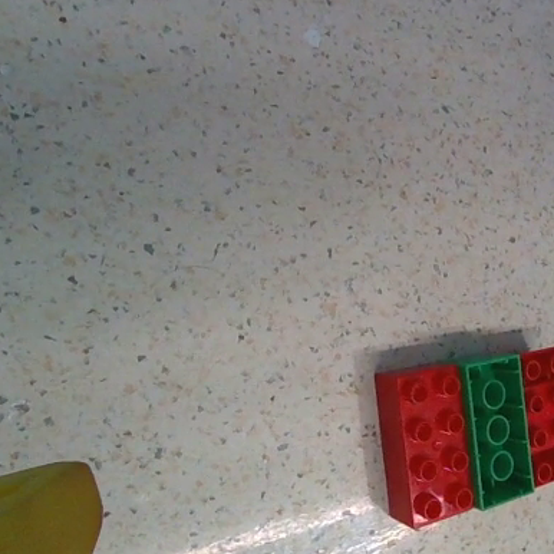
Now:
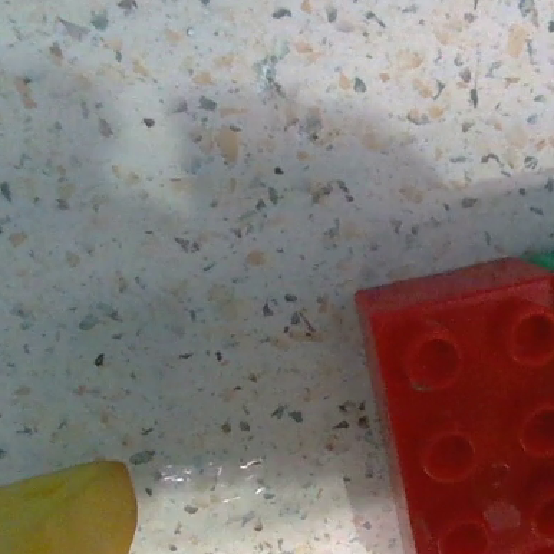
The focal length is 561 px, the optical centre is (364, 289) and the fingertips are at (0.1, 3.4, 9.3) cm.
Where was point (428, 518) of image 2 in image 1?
[415, 459]
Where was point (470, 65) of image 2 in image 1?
[417, 287]
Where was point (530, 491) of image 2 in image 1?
[450, 450]
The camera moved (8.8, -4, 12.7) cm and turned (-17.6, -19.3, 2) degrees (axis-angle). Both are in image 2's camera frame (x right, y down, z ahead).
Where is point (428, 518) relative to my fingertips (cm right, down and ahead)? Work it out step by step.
Match in image 1: (415, 459)
Lens distortion: small
Corrected for the turn = (415, 459) rotated by (17.6, 19.3, -2) degrees = (617, 282)
Shift in y = 282 - 518 = -236 px
Pixels from centre = 282 - 289 = -7 px
Depth = (focal length * move down - pixels from centre * move ahead) / shift = (561 * (-4) - (-7) * 12.7) / (-236) = (-2244 - (-88.9)) / (-236) = -2155.1 / (-236) = 9.1 cm
Right of the camera = (x - centre x) * depth / focal length = (428 - 364) * 9.1 / 561 = 1.0 cm
Down from the camera = (y - centre y) * depth / focal length = (518 - 289) * 9.1 / 561 = 3.7 cm
From the fingertips = (right, down, depth) - fingertips = (1.0, 3.7, 9.1) - (0.1, 3.4, 9.3) = (0.9, 0.3, -0.2) cm
Is that point where the fingertips would close? yes
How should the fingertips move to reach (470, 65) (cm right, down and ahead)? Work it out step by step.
Match in image 1: (417, 287)
Lens distortion: small
Corrected for the turn = (417, 287) rotated by (17.6, 19.3, -2) degrees = (629, 92)
Shift in x = 629 - 470 = 159 px
Pixels from centre = 629 - 364 = 265 px
Depth = (focal length * move right - pixels from centre * move ahead) / shift = (561 * 8.8 - 265 * 12.7) / 159 = (4936.8 - 3365.5) / 159 = 1571.3 / 159 = 9.9 cm
Right of the camera = (x - centre x) * depth / focal length = (470 - 364) * 9.9 / 561 = 1.9 cm
Down from the camera = (y - centre y) * depth / focal length = (65 - 289) * 9.9 / 561 = -4.0 cm
From the fingertips = (right, down, depth) - fingertips = (1.9, -4.0, 9.9) - (0.1, 3.4, 9.3) = (1.8, -7.4, 0.6) cm
Is that point where the fingertips would close? no
